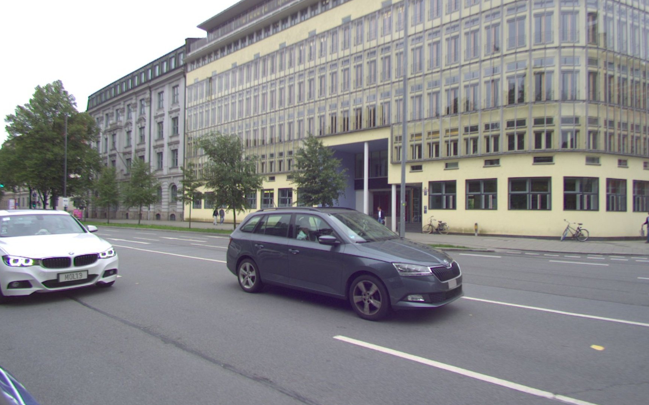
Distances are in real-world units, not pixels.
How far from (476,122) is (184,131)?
3503cm

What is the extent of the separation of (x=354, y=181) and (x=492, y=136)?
1449 cm

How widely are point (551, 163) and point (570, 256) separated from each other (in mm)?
9281

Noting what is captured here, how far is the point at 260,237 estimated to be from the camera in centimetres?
624

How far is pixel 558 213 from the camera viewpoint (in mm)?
21997

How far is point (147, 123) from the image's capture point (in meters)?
52.7

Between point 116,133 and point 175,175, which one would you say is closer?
point 175,175

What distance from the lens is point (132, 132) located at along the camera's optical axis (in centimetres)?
5556

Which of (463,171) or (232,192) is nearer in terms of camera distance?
(463,171)

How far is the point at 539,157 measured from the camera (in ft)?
75.4

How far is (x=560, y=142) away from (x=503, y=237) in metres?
6.07

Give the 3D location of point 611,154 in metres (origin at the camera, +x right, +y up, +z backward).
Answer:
(16.83, 2.74, -22.68)

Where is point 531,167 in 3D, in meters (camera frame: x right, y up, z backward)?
(12.13, 2.02, -22.43)

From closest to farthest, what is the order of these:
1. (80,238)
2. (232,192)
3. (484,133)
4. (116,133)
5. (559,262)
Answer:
1. (80,238)
2. (559,262)
3. (484,133)
4. (232,192)
5. (116,133)

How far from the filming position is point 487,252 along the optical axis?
15623mm

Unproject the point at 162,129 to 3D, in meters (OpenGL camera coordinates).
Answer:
(-22.18, 9.76, -50.35)

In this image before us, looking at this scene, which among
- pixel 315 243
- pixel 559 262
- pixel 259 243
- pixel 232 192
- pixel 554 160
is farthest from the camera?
pixel 232 192

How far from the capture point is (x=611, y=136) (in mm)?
22942

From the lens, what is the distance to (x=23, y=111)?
1865 inches

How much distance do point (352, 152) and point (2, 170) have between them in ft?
151

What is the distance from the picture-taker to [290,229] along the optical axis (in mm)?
7277

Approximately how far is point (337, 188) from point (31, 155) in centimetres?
4985

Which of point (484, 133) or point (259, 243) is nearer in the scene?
point (259, 243)
